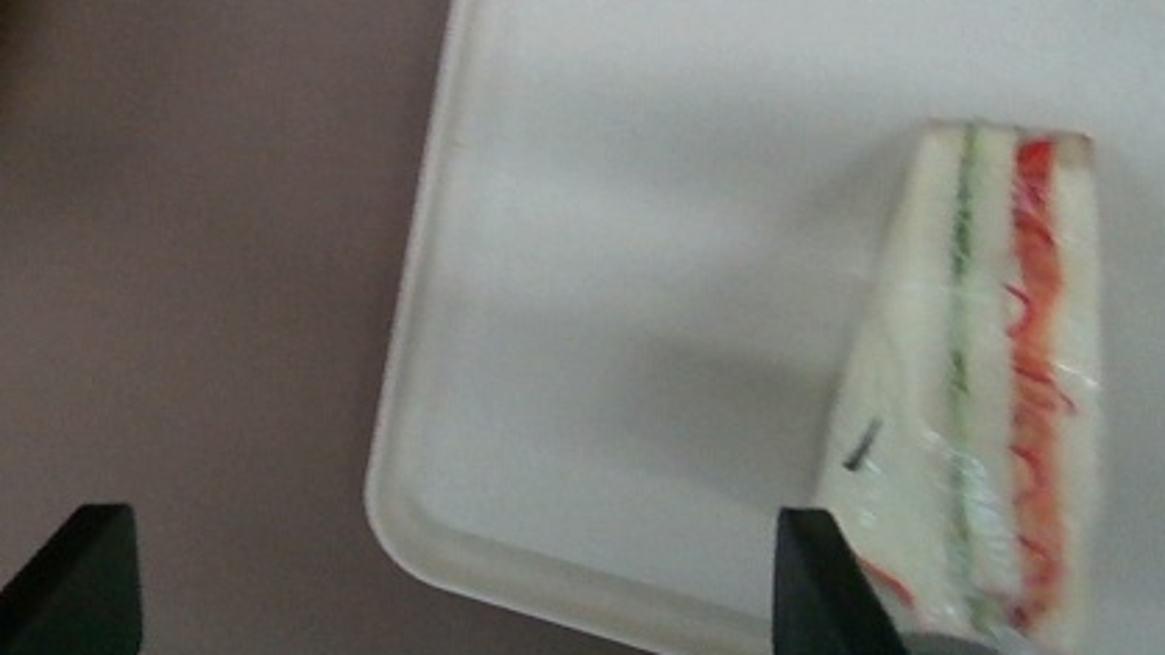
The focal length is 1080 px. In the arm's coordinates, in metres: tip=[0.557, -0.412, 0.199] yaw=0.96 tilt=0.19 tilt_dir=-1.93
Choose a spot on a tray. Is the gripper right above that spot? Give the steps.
Tray: pixel (650, 190)
Going straight down, the gripper lands at: (617, 206)
Offset right in the picture ≈ 0.011 m
Offset up in the picture ≈ 0.005 m
Picture right, in the arm's axes = (cos(yaw), sin(yaw)) = (cos(0.96), sin(0.96)) = (0.574, 0.819)
Picture up, in the arm's axes = (-sin(yaw), cos(yaw)) = (-0.819, 0.574)
Move = offset right × picture right + offset up × picture up = 0.011 × (0.574, 0.819) + 0.005 × (-0.819, 0.574) = (0.002, 0.012) m
Goal = tip + move = (0.557, -0.412) + (0.002, 0.012) = (0.559, -0.400) m
Distance to move = √(0.002² + 0.012²) = 0.012 m
Lined up (within 0.02 m)? 0.012 < 0.02, so yes
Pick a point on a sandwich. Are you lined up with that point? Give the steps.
Sandwich: pixel (982, 377)
Going straight down, the gripper lands at: (617, 206)
Offset right in the picture ≈ 0.103 m
Offset up in the picture ≈ -0.027 m
Picture right, in the arm's axes = (cos(yaw), sin(yaw)) = (cos(0.96), sin(0.96)) = (0.574, 0.819)
Picture up, in the arm's axes = (-sin(yaw), cos(yaw)) = (-0.819, 0.574)
Move = offset right × picture right + offset up × picture up = 0.103 × (0.574, 0.819) + (-0.027) × (-0.819, 0.574) = (0.081, 0.069) m
Goal = tip + move = (0.557, -0.412) + (0.081, 0.069) = (0.638, -0.343) m
Distance to move = √(0.081² + 0.069²) = 0.106 m
Lined up (within 0.02 m)? 0.106 ≥ 0.02, so no
